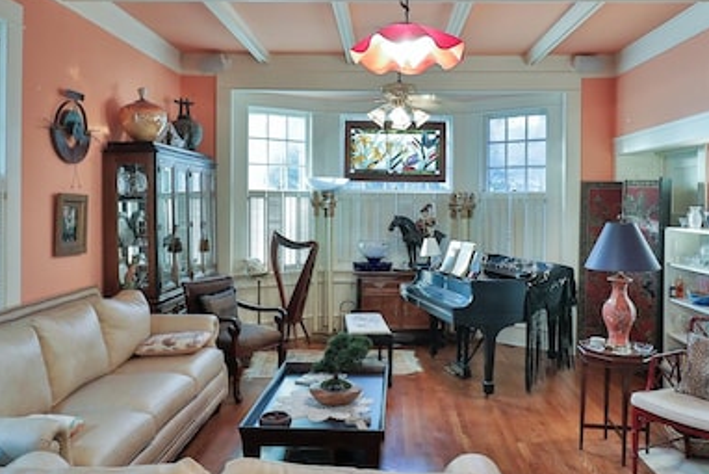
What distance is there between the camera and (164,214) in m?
4.62

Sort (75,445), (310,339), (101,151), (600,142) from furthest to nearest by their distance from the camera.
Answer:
(310,339), (600,142), (101,151), (75,445)

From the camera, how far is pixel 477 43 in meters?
4.96

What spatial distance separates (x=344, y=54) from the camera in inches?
215

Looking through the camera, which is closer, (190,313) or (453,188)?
(190,313)

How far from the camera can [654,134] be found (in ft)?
14.4

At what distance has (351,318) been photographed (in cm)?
513

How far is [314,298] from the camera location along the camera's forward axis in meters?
6.45

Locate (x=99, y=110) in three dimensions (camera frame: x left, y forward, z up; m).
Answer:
(1.81, 4.29, 0.93)

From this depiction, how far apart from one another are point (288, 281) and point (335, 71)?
232 cm

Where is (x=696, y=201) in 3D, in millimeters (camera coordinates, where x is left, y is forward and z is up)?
(-2917, 4507, 292)

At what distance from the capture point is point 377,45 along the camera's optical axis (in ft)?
8.58

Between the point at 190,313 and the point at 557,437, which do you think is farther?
the point at 190,313

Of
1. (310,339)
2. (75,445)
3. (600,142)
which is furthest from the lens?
(310,339)

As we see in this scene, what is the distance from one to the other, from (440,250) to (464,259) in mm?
1119

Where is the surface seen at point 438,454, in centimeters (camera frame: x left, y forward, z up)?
(-52, 350, -128)

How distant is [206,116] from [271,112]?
2.35 feet

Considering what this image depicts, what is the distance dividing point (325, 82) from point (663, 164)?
3.37 meters

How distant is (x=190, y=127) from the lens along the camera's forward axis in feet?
17.2

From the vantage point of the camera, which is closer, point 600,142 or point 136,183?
point 136,183

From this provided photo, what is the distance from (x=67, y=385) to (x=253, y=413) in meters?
1.00

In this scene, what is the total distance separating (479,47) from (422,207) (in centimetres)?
195

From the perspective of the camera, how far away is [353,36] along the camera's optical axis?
15.2 feet
